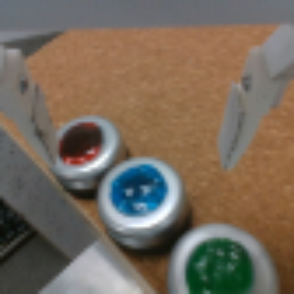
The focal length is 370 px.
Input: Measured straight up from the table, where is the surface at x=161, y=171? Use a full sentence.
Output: Relative to the table, the height of the surface at x=161, y=171 is 0.04 m.
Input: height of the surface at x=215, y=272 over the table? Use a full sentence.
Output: Measured up from the table, the surface at x=215, y=272 is at 0.05 m.
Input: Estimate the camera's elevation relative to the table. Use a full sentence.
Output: The lens's height over the table is 0.27 m.
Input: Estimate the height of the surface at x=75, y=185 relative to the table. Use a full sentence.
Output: Relative to the table, the height of the surface at x=75, y=185 is 0.03 m.
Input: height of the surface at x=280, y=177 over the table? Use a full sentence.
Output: Relative to the table, the height of the surface at x=280, y=177 is 0.00 m.
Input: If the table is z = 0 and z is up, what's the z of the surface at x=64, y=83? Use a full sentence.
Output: Relative to the table, the height of the surface at x=64, y=83 is 0.00 m.
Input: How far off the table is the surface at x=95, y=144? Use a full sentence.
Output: Relative to the table, the height of the surface at x=95, y=144 is 0.04 m.
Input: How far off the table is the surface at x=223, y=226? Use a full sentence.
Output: The surface at x=223, y=226 is 0.03 m above the table.
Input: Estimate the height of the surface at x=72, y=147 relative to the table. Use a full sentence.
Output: The surface at x=72, y=147 is 0.04 m above the table.
